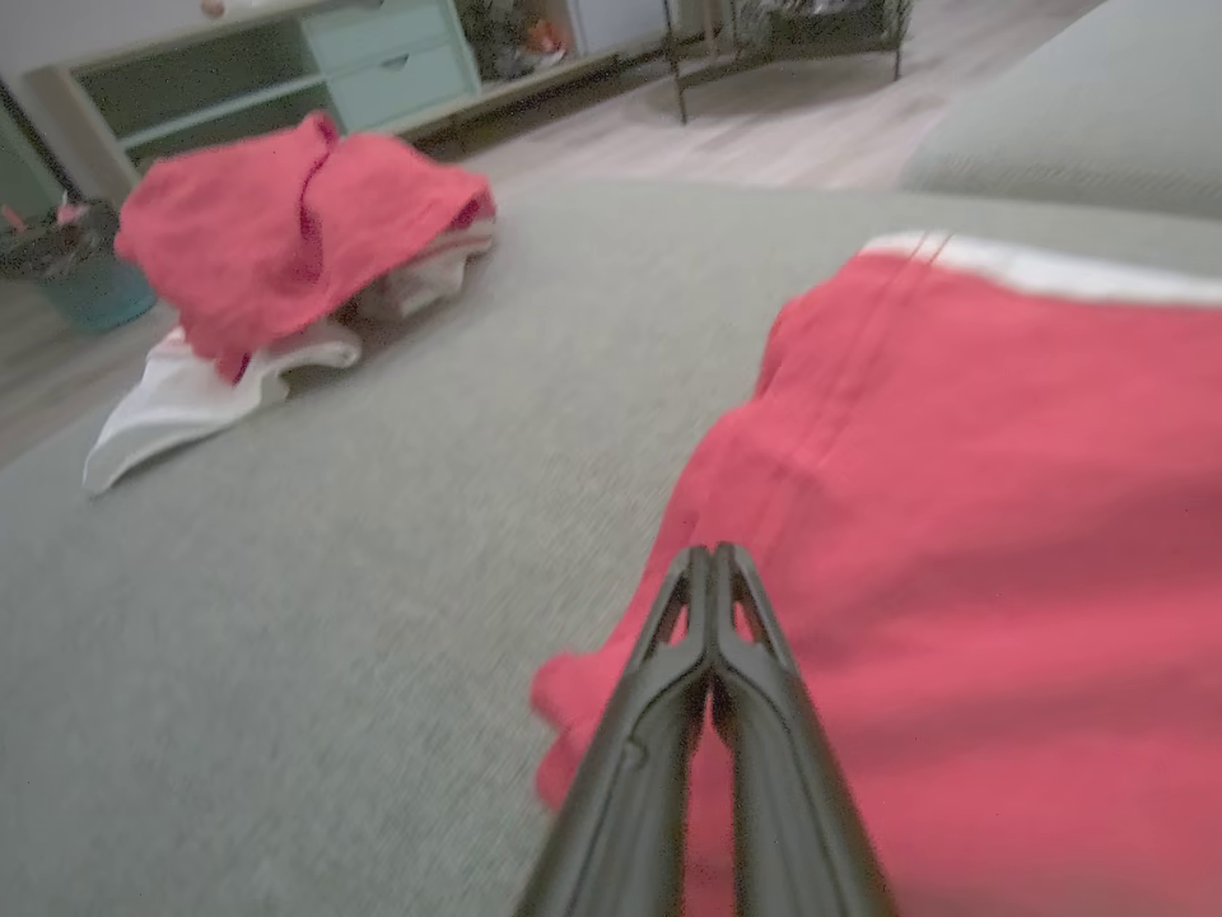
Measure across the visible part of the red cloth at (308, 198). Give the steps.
True span ≈ 12.3 cm
Edge pixels: (159, 294), (398, 141)
Span in the image = sqrt((398 - 159)^2 + (294 - 141)^2) = 284 px
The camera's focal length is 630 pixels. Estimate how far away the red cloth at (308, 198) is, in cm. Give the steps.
Depth = focal length * true span / span in the image = 630 * 12.3 / 284 = 27.3 cm
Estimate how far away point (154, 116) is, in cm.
153.9
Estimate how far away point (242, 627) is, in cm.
17.2
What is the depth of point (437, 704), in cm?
14.2
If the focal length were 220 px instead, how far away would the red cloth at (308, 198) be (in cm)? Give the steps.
Depth = focal length * true span / span in the image = 220 * 12.3 / 284 = 9.5 cm
